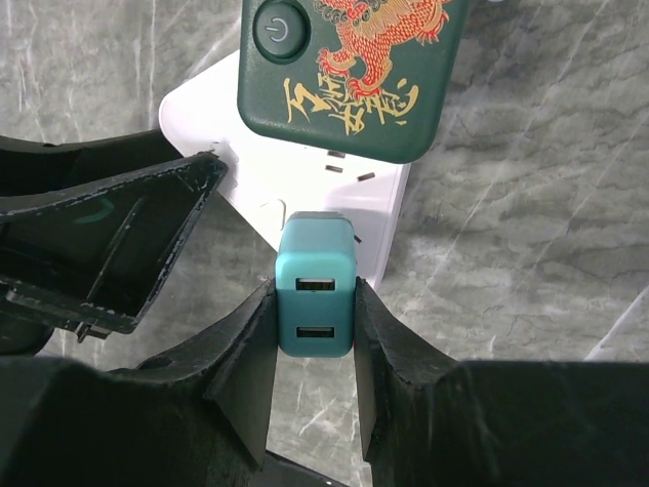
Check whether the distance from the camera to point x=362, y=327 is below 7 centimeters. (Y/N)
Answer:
N
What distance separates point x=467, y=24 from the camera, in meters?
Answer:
0.163 meters
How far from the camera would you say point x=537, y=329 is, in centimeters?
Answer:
18.9 centimeters
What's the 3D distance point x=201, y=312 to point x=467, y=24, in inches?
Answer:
9.7 inches
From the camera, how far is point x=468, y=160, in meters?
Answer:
0.179 meters
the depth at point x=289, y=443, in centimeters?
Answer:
8.2 centimeters
